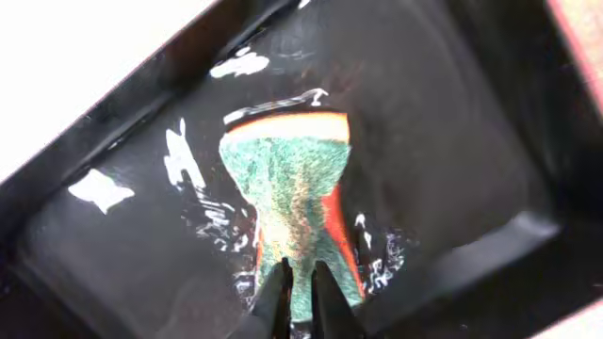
Give me the depth of the sponge at (293,179).
(1) 7.5cm (2) 12.1cm
Answer: 2
what is distance of the spot at (169,172) to the camera
(1) 15.4cm (2) 6.1cm (3) 3.9cm (4) 9.7cm
Answer: 1
What's the camera depth reading for the spot at (558,128)?
(1) 13.3cm (2) 47.2cm (3) 25.0cm
Answer: 1
Can you tell how far the spot at (268,210) is from the camera?
(1) 12.5cm (2) 6.0cm
Answer: 1
distance camera the spot at (20,192)
(1) 4.6cm (2) 6.6cm (3) 9.4cm (4) 13.5cm
Answer: 4
For this image, determine the depth of the spot at (235,104).
(1) 4.4cm (2) 8.0cm (3) 26.7cm (4) 14.6cm
Answer: 4
How far away from the viewer does the spot at (51,129) sit?
(1) 4.0cm (2) 2.1cm (3) 7.7cm (4) 14.9cm
Answer: 4
